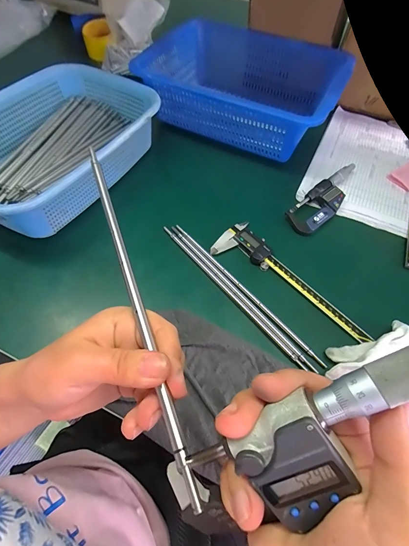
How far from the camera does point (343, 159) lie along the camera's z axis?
53.3 centimetres

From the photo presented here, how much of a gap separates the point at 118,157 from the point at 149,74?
15.9 centimetres

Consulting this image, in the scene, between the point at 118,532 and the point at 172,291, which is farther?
the point at 172,291

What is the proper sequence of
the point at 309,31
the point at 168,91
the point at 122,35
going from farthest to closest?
the point at 122,35 > the point at 309,31 > the point at 168,91

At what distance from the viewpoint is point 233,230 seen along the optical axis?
44.4 cm

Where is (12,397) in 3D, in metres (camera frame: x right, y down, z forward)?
(-0.121, 0.078, 0.177)

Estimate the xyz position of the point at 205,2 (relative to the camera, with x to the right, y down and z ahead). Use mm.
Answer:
(2, -812, 860)

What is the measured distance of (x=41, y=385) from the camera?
155 mm

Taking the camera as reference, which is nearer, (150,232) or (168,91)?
(150,232)

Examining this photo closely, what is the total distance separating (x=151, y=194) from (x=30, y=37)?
0.632 meters

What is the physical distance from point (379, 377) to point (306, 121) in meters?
0.420

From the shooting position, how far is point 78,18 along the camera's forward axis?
2.226 ft

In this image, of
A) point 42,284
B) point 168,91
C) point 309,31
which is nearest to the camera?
point 42,284

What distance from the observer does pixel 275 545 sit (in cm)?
13.5

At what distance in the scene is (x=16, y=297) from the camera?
36.4cm

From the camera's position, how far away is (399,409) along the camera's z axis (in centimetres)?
11.8

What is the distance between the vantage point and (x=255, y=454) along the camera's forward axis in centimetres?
12.6

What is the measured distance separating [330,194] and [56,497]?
0.514m

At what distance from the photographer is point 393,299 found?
1.370 ft

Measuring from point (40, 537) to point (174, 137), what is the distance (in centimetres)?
58.6

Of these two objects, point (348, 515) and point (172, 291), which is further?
point (172, 291)

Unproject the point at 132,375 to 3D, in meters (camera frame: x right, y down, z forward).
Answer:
(-0.040, 0.057, 0.157)

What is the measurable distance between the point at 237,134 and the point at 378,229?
28.9cm
